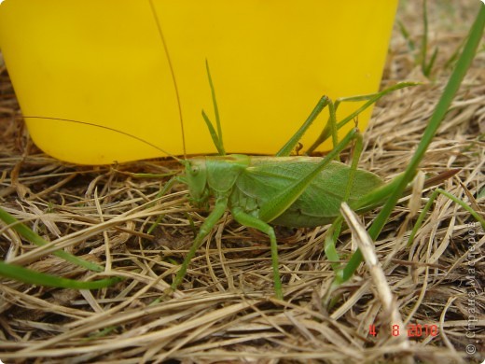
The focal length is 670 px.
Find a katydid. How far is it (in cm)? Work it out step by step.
Pixel: (276, 182)
Endpoints: (38, 118), (396, 179)
Size in the image = sqrt((396 - 38)**2 + (179 - 118)**2) = 363 px
Physical size ~ 6.2 cm
Depth = focal length * physical size / size in the image = 670 * 6.2 / 363 = 11.4 cm
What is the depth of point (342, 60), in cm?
13.4
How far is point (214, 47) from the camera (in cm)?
12.9
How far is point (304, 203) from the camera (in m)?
0.113
